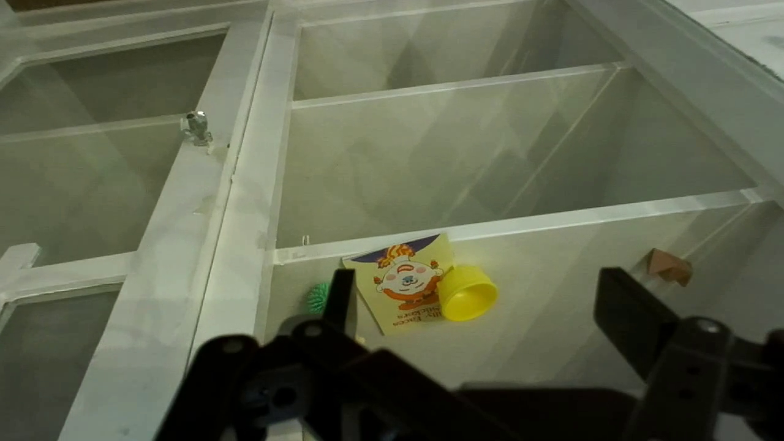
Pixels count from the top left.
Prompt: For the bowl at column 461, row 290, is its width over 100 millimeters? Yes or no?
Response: No

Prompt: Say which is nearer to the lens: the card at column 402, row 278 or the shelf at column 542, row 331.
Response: card

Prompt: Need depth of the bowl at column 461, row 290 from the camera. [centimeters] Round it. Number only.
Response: 42

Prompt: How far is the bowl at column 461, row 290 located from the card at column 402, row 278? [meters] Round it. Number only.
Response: 0.07

